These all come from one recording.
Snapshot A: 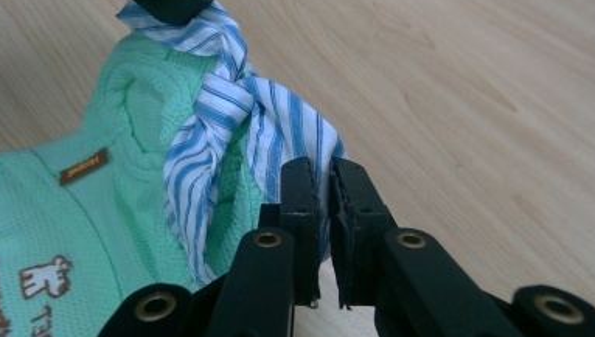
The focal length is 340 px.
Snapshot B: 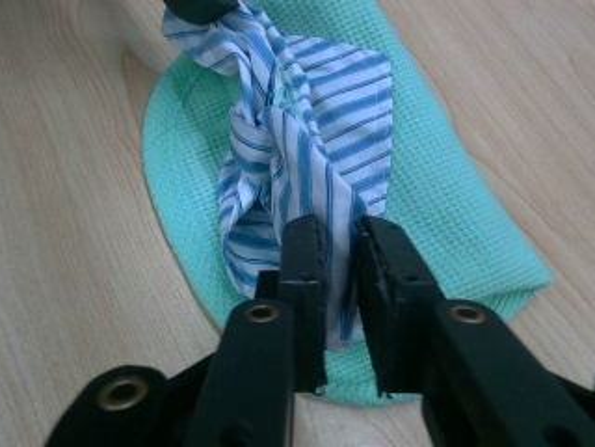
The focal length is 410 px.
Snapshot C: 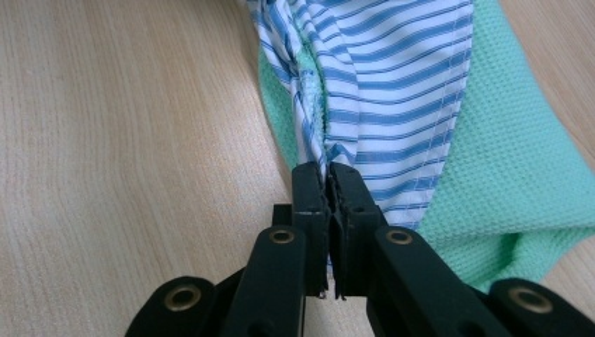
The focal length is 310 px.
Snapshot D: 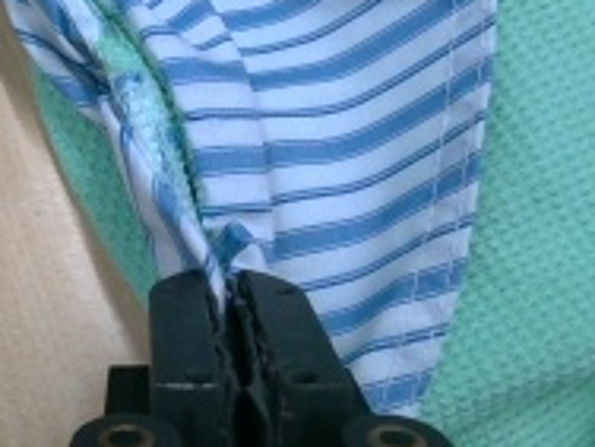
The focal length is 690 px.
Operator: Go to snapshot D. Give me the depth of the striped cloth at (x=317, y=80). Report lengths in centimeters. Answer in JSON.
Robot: {"value_cm": 13.2}
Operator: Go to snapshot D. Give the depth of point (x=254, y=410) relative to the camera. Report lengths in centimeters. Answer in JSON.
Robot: {"value_cm": 8.0}
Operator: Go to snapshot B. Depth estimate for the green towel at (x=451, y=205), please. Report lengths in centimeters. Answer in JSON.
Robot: {"value_cm": 15.2}
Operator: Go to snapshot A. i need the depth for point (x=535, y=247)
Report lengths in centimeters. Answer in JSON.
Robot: {"value_cm": 18.8}
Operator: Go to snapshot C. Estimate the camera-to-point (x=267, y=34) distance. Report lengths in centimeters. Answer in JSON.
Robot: {"value_cm": 11.8}
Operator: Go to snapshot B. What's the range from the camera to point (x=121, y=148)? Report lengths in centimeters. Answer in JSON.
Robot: {"value_cm": 16.1}
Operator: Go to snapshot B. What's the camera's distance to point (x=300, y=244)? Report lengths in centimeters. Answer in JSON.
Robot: {"value_cm": 8.1}
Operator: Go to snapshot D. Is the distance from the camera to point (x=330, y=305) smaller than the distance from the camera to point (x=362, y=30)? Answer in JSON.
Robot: {"value": true}
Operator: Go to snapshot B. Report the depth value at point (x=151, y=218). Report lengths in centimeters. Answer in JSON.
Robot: {"value_cm": 15.1}
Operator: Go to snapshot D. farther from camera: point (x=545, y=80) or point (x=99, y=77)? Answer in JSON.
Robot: {"value": "point (x=545, y=80)"}
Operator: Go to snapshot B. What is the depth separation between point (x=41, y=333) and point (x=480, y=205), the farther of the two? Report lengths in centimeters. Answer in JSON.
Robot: {"value_cm": 2.5}
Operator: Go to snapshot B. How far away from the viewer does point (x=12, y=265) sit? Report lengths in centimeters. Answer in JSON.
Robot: {"value_cm": 13.6}
